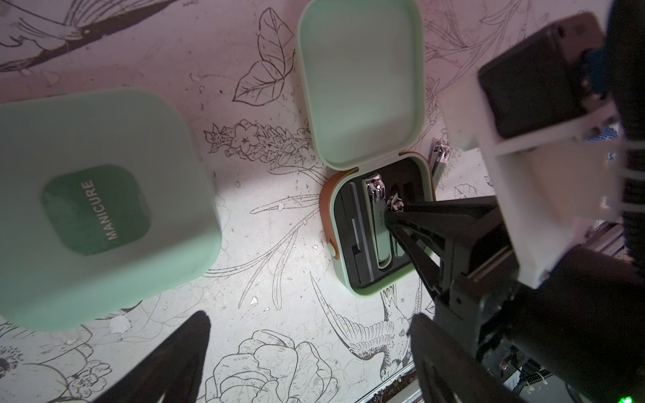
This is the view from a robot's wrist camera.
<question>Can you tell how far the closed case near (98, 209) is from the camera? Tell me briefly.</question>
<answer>4.6 inches from the camera.</answer>
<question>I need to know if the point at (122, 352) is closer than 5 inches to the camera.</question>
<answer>no</answer>
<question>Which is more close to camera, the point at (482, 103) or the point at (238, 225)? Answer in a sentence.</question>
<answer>That's the point at (482, 103).</answer>
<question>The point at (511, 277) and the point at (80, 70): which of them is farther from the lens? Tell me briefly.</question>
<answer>The point at (80, 70), by depth.</answer>
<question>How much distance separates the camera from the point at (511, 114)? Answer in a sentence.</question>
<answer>The camera is 3.5 inches from the point at (511, 114).</answer>
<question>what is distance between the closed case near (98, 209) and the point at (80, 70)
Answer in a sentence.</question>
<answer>It comes to 3.0 inches.</answer>
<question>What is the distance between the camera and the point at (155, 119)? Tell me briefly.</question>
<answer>Roughly 4.8 inches from the viewpoint.</answer>
